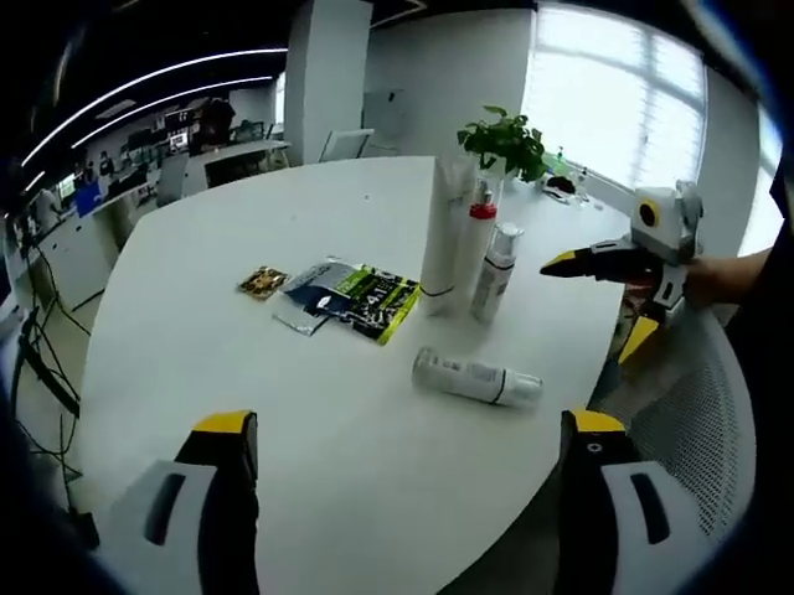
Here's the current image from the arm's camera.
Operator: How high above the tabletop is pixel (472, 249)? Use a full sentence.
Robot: Measured up from the tabletop, pixel (472, 249) is at 82 millimeters.
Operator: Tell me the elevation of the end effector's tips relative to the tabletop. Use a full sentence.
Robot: To bring its tips level with the tabletop, the hand must descend 97 millimeters.
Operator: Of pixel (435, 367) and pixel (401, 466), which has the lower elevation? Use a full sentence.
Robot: The one that's lower is pixel (401, 466).
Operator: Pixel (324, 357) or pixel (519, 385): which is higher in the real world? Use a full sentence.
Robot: The one that's higher is pixel (519, 385).
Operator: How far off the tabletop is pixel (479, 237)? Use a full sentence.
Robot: Pixel (479, 237) is 98 millimeters above the tabletop.
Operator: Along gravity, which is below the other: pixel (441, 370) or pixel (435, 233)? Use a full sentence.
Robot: The one that's lower is pixel (441, 370).
